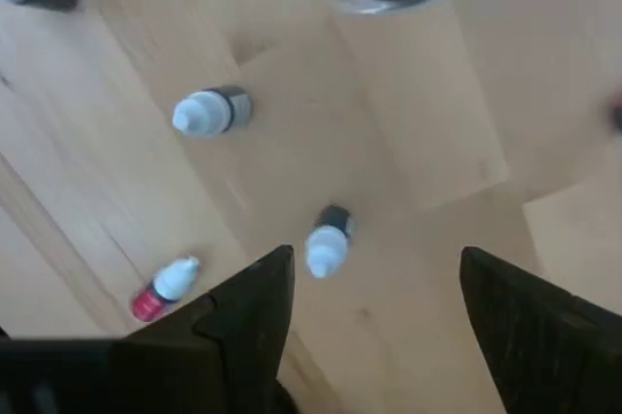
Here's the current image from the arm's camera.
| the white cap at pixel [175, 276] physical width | 0.6 in |
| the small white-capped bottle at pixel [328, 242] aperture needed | 0.7 in |
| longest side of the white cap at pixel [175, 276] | 1.0 in |
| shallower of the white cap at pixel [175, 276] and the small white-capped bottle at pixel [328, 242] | the small white-capped bottle |
